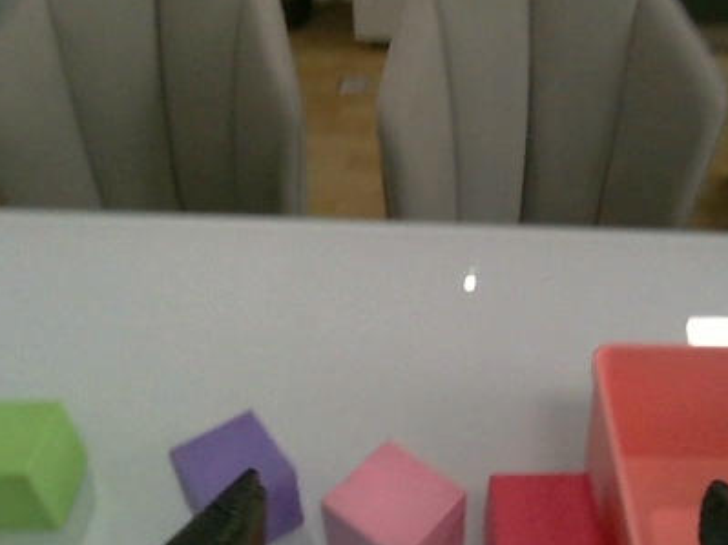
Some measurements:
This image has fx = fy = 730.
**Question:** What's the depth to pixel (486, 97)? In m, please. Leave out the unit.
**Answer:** 1.058

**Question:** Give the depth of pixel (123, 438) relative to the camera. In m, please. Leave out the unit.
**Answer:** 0.545

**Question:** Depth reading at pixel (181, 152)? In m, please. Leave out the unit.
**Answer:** 1.160

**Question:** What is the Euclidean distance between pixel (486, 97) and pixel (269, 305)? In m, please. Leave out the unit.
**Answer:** 0.547

